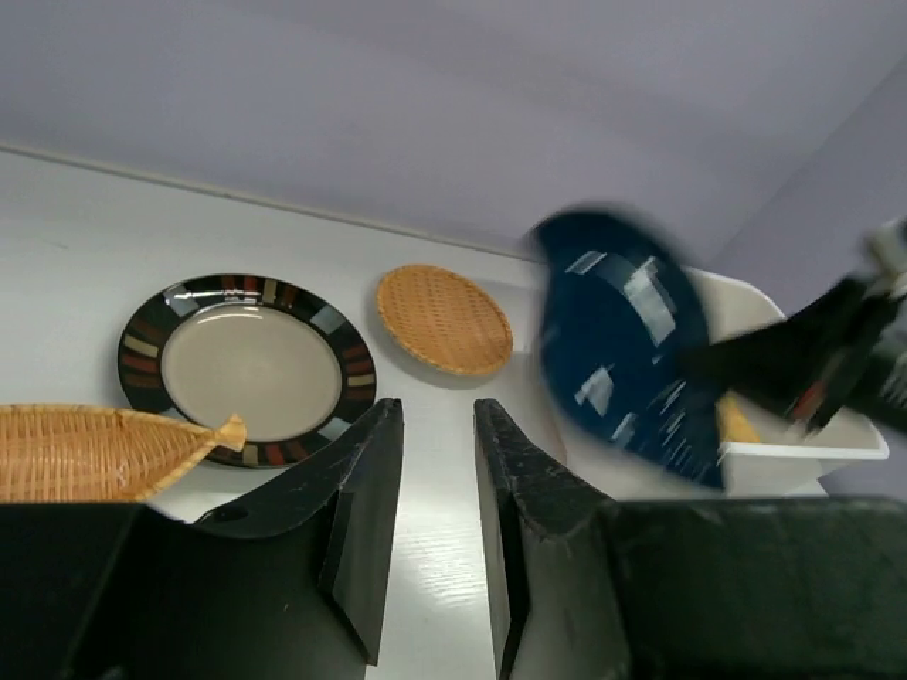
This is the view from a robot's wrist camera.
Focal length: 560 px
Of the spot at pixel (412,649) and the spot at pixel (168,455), the spot at pixel (168,455) is higher.
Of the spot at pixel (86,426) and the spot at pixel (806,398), the spot at pixel (86,426) is lower.
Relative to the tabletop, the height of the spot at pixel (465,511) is 0.0 in.
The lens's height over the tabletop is 16.6 in.
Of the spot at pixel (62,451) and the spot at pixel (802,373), the spot at pixel (62,451) is lower.
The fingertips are 12.3 in off the tabletop.
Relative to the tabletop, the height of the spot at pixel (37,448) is 0.7 in.
